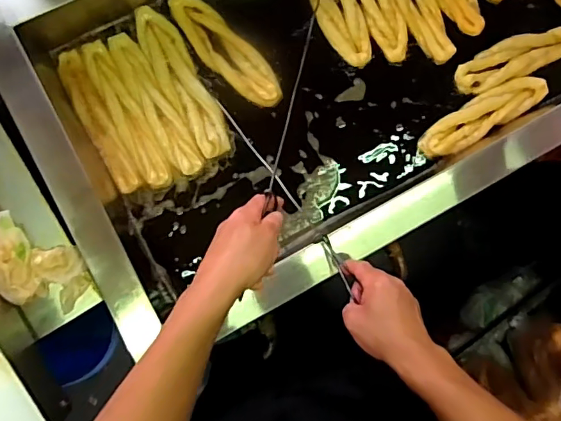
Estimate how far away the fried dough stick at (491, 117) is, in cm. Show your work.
Edges: (421, 153), (543, 78)
True size: about 25.4 cm
Size in pixels = sqrt((543 - 421)^2 + (153 - 78)^2) = 143 px
Focal length: about 480 px
Distance = focal length * true size / size in pixels = 480 * 25.4 / 143 = 85.3 cm
